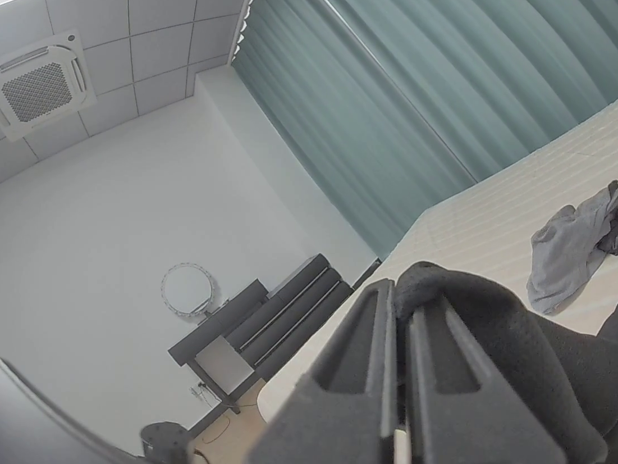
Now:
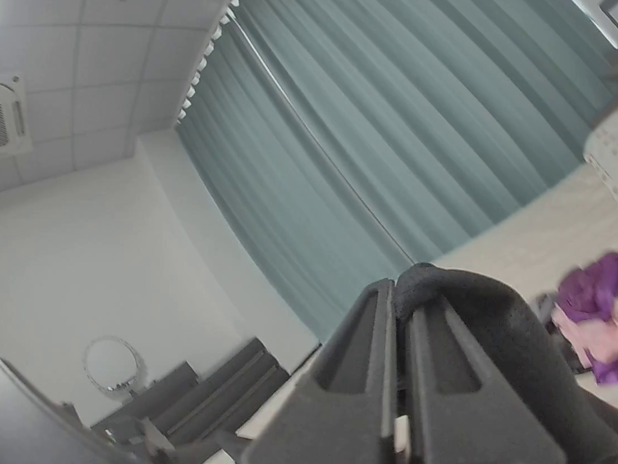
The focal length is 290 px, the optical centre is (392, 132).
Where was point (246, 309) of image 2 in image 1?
[311, 228]
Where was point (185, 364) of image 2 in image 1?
[257, 282]
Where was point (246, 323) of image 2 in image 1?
[311, 241]
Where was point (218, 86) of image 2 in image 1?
[271, 17]
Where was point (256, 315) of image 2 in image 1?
[320, 234]
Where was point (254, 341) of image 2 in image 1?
[319, 258]
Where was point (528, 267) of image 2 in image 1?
[591, 171]
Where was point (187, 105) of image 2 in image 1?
[240, 39]
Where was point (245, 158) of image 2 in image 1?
[304, 84]
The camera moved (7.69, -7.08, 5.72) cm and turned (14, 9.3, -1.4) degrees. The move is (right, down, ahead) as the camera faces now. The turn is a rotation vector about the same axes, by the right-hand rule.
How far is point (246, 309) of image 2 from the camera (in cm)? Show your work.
Match in image 1: (311, 228)
Lens distortion: too large to triangulate
Depth by eye: about 230.6 cm
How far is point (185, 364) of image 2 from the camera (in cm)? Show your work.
Match in image 1: (257, 282)
Lens distortion: too large to triangulate
Depth by eye: about 161.0 cm
